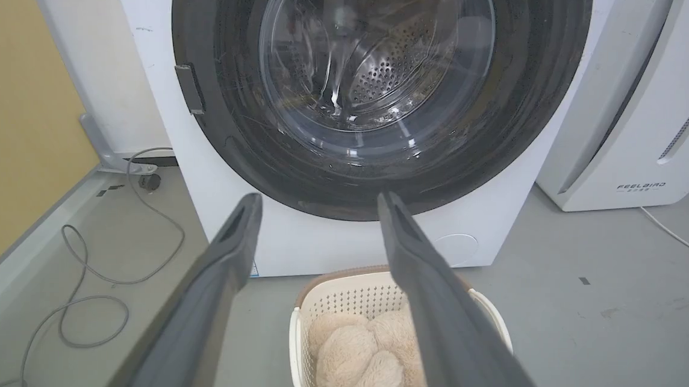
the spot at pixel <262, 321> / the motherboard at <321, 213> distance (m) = Motherboard not found
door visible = Y
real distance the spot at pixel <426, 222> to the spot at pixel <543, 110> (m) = 0.27
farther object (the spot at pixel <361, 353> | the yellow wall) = yellow wall
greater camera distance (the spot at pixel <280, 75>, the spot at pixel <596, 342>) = spot at pixel <596, 342>
